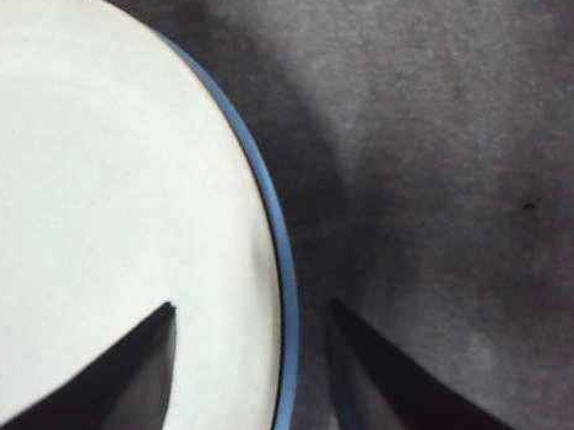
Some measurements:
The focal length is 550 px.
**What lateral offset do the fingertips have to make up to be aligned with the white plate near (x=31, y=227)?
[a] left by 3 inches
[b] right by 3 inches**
[a] left by 3 inches

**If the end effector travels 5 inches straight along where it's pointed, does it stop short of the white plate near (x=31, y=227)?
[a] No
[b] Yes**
[a] No

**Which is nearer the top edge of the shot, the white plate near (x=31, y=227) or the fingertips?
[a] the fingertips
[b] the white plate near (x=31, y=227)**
[b] the white plate near (x=31, y=227)

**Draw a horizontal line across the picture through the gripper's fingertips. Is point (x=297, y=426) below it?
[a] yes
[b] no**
[a] yes

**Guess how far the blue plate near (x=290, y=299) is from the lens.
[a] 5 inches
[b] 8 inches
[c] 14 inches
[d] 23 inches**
[a] 5 inches

